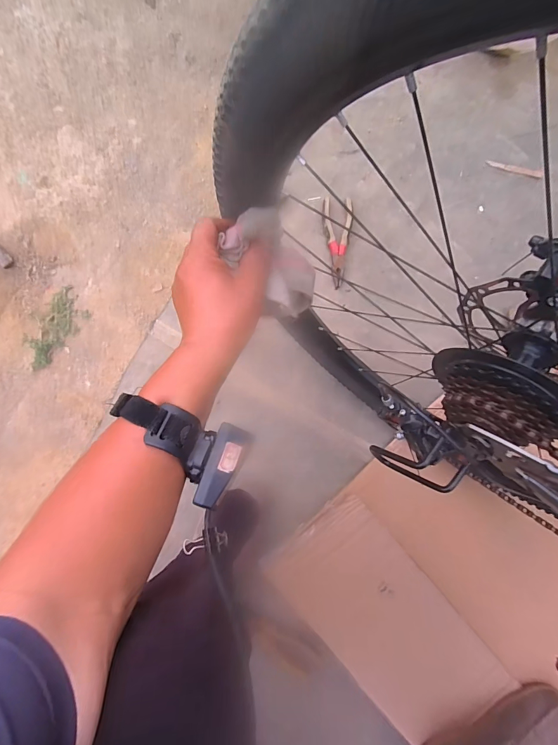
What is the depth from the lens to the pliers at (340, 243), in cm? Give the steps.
Edges: (327, 195), (336, 289)
True span parallel to the image plane ≈ 17.8 cm
Span in pixels = √((336 - 327)² + (289 - 195)²) = 94 px
Focal length ≈ 360 px
Distance = focal length · true span / span in pixels = 360 · 17.8 / 94 = 68.2 cm
